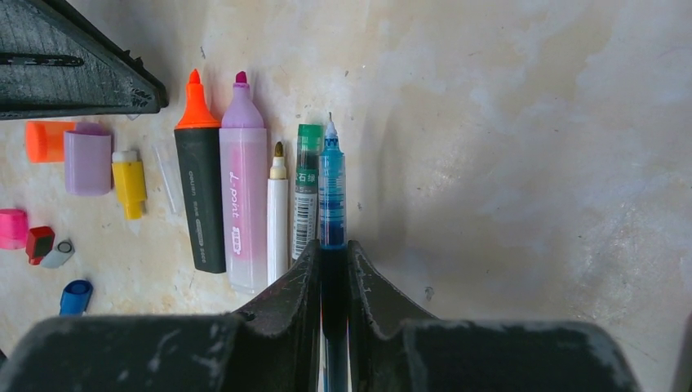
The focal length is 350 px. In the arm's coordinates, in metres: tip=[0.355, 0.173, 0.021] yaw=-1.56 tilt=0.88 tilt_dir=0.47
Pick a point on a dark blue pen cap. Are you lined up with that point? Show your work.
Dark blue pen cap: at (77, 290)
Spot straight below the gripper: (343, 244)
Offset right in the image ≈ -0.218 m
Offset up in the image ≈ -0.060 m
Image right, in the arm's axes = (cos(yaw), sin(yaw)) = (cos(-1.56), sin(-1.56)) = (0.011, -1.000)
Image up, in the arm's axes = (-sin(yaw), cos(yaw)) = (1.000, 0.011)
Move = offset right × image right + offset up × image up = -0.218 × (0.011, -1.000) + (-0.060) × (1.000, 0.011) = (-0.062, 0.217) m
Target = tip + move = (0.355, 0.173) + (-0.062, 0.217) = (0.293, 0.390) m
Length of the move = √((-0.062)² + 0.217²) = 0.226 m
Lined up (within 0.02 m)? 0.226 ≥ 0.02, so no
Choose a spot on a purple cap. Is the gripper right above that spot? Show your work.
Purple cap: at (90, 139)
Spot straight below the gripper: (343, 244)
Offset right in the image ≈ -0.165 m
Offset up in the image ≈ 0.048 m
Image right, in the arm's axes = (cos(yaw), sin(yaw)) = (cos(-1.56), sin(-1.56)) = (0.011, -1.000)
Image up, in the arm's axes = (-sin(yaw), cos(yaw)) = (1.000, 0.011)
Move = offset right × image right + offset up × image up = -0.165 × (0.011, -1.000) + 0.048 × (1.000, 0.011) = (0.046, 0.166) m
Target = tip + move = (0.355, 0.173) + (0.046, 0.166) = (0.401, 0.339) m
Length of the move = √(0.046² + 0.166²) = 0.172 m
Lined up (within 0.02 m)? 0.172 ≥ 0.02, so no
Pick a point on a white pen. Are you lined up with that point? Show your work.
White pen: at (277, 184)
Spot straight below the gripper: (343, 244)
Offset right in the image ≈ -0.028 m
Offset up in the image ≈ 0.025 m
Image right, in the arm's axes = (cos(yaw), sin(yaw)) = (cos(-1.56), sin(-1.56)) = (0.011, -1.000)
Image up, in the arm's axes = (-sin(yaw), cos(yaw)) = (1.000, 0.011)
Move = offset right × image right + offset up × image up = -0.028 × (0.011, -1.000) + 0.025 × (1.000, 0.011) = (0.025, 0.028) m
Target = tip + move = (0.355, 0.173) + (0.025, 0.028) = (0.380, 0.201) m
Length of the move = √(0.025² + 0.028²) = 0.038 m
Lined up (within 0.02 m)? 0.038 ≥ 0.02, so no
